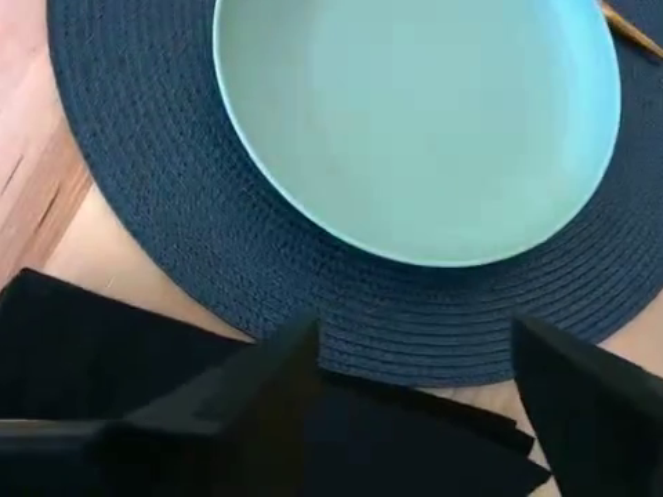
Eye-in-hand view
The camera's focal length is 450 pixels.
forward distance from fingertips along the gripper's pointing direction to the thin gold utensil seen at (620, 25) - 207 millimetres
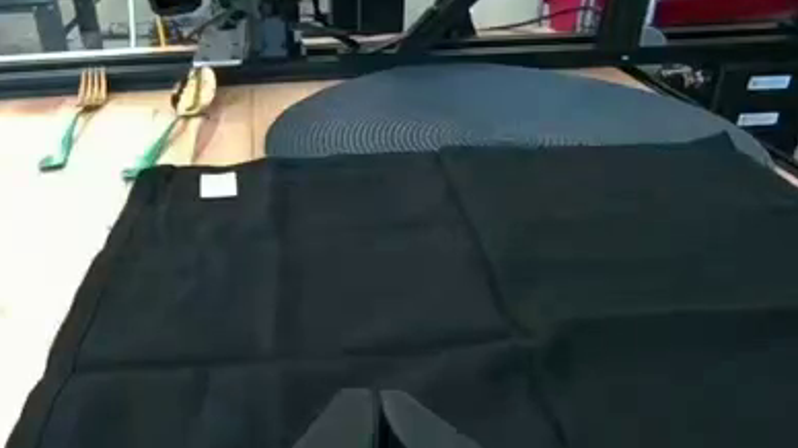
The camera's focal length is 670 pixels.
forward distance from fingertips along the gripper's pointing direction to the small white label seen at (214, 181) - 338 millimetres
